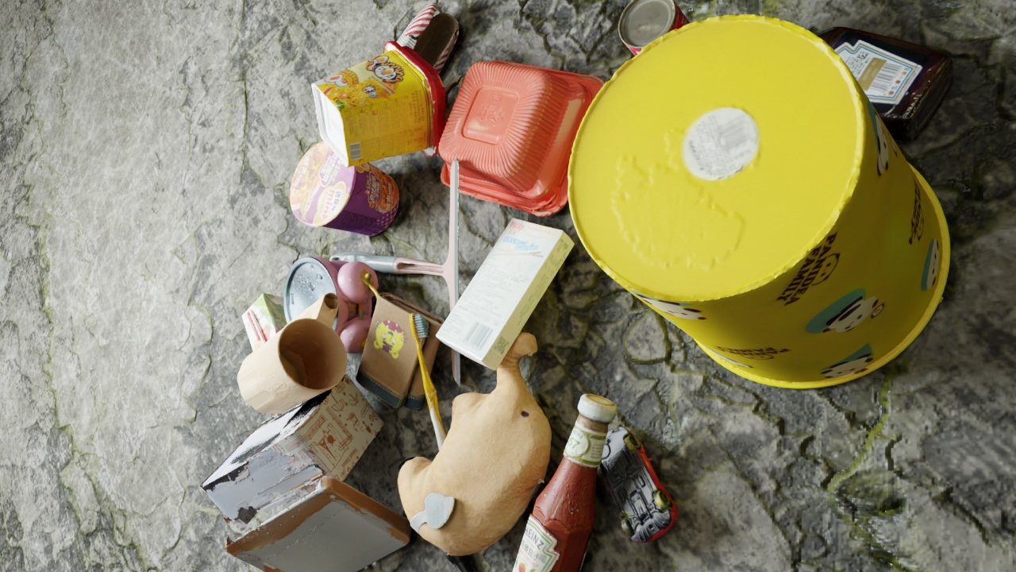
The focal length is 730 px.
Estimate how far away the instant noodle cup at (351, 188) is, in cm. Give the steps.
Opposite edges: (293, 173), (392, 220)
Actual size ≈ 13.7 cm
Apparent size = √((392 − 293)² + (220 − 173)²) = 110 px
Distance = focal length × actual size / apparent size = 730 × 13.7 / 110 = 90.9 cm
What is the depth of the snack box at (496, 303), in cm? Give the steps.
Opposite edges: (546, 226), (465, 356)
Actual size ≈ 16.0 cm
Apparent size = √((546 − 465)² + (356 − 226)²) = 153 px
Distance = focal length × actual size / apparent size = 730 × 16.0 / 153 = 76.3 cm
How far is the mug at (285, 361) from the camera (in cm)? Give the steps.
Opposite edges: (332, 294), (254, 409)
Actual size ≈ 15.8 cm
Apparent size = √((332 − 254)² + (409 − 294)²) = 139 px
Distance = focal length × actual size / apparent size = 730 × 15.8 / 139 = 83.0 cm
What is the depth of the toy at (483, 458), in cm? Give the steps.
Opposite edges: (537, 343), (404, 513)
Actual size ≈ 21.5 cm
Apparent size = √((537 − 404)² + (513 − 343)²) = 216 px
Distance = focal length × actual size / apparent size = 730 × 21.5 / 216 = 72.7 cm
